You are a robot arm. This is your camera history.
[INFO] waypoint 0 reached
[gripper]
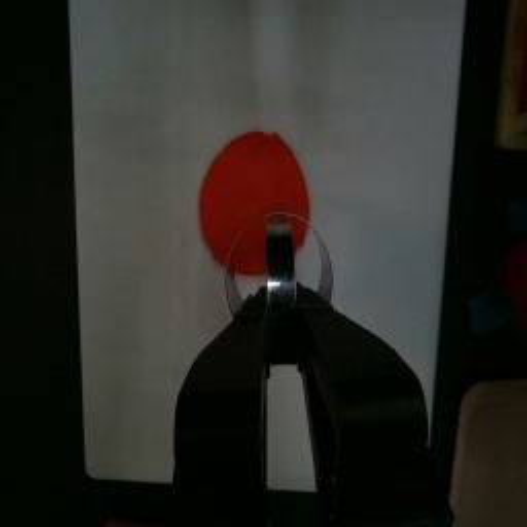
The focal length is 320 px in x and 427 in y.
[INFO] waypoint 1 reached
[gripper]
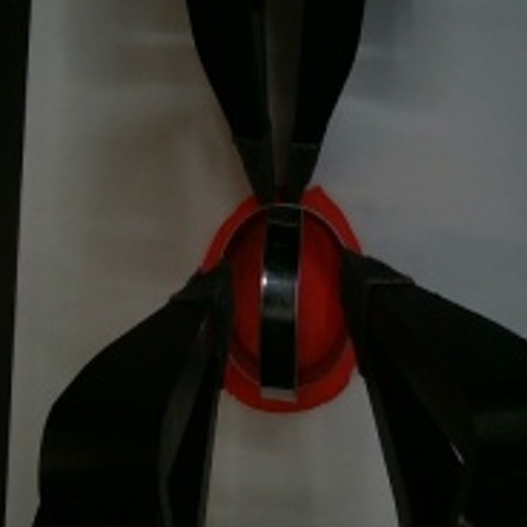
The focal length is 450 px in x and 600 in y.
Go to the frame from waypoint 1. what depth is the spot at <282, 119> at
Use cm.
~21.3 centimeters
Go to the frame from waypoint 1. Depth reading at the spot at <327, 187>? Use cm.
~21.2 centimeters
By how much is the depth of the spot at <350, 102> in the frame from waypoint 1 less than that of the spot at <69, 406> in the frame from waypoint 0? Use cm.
4.9 centimeters
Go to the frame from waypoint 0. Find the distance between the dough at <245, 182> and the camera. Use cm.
~23.4 centimeters
